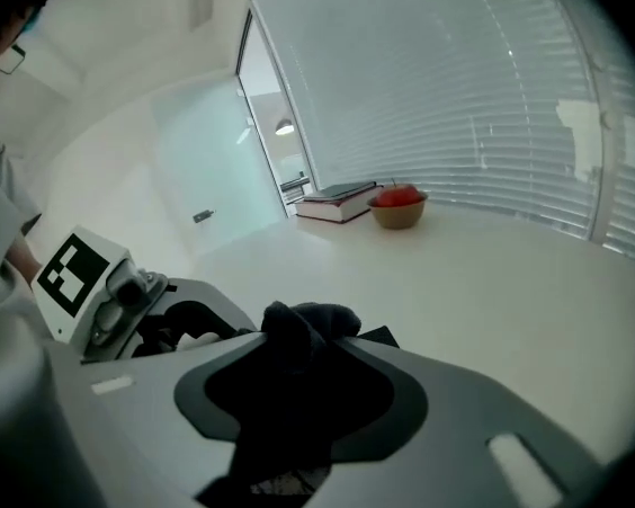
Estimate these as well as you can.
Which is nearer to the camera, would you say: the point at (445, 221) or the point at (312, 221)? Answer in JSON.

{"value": "point at (445, 221)"}

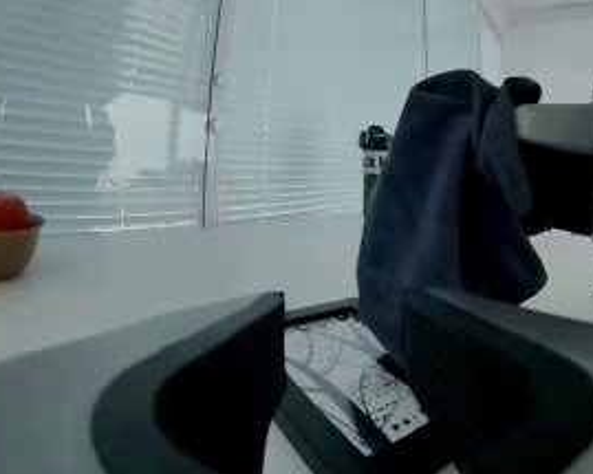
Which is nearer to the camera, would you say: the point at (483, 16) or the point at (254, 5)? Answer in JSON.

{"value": "point at (254, 5)"}

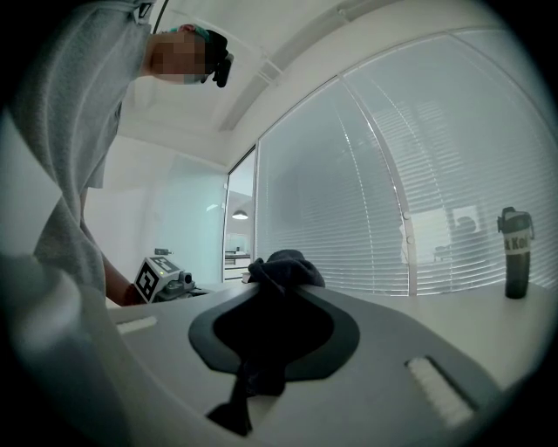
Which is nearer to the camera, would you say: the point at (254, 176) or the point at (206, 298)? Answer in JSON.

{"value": "point at (206, 298)"}

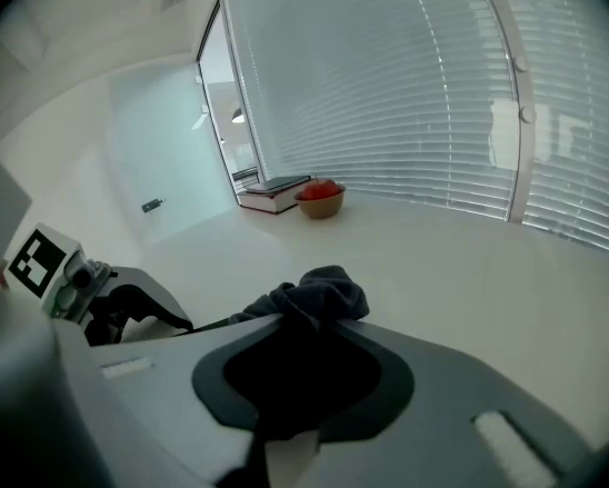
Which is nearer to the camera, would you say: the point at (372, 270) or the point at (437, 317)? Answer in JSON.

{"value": "point at (437, 317)"}

